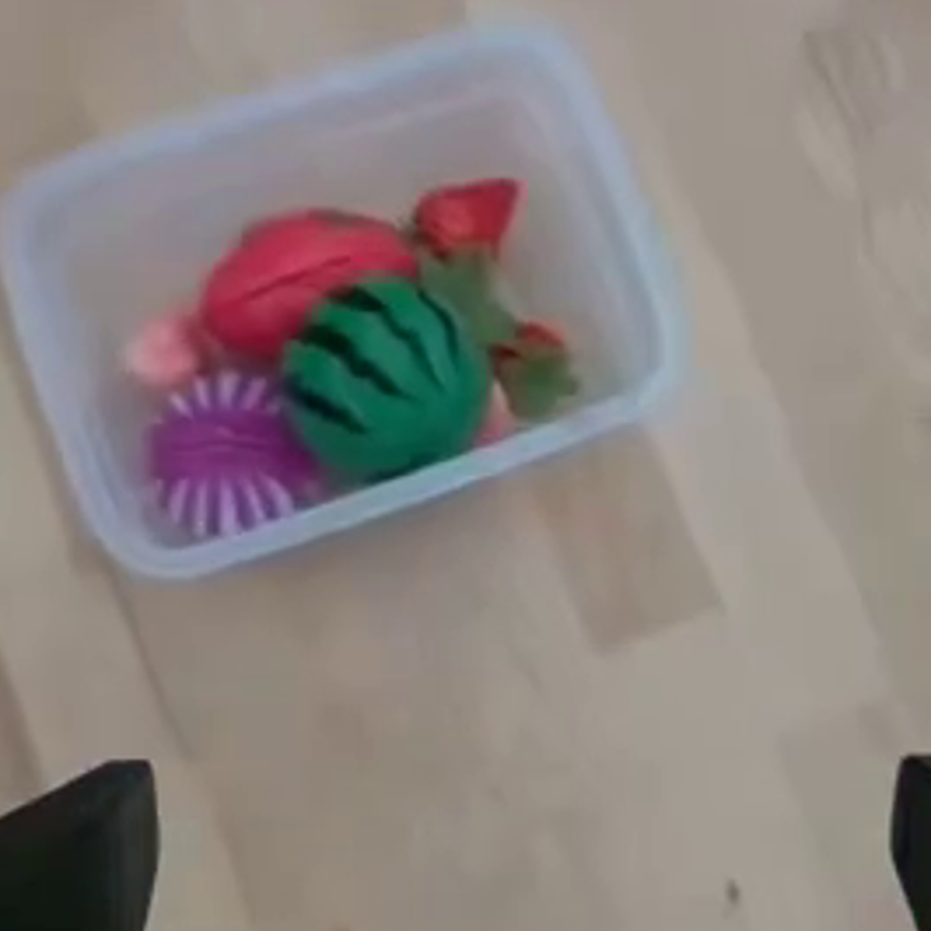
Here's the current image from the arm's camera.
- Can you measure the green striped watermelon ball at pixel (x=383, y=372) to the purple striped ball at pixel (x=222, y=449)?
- 6.2 cm
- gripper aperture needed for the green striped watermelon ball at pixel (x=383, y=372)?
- 5.8 cm
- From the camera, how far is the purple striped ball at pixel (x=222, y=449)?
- 34.7 cm
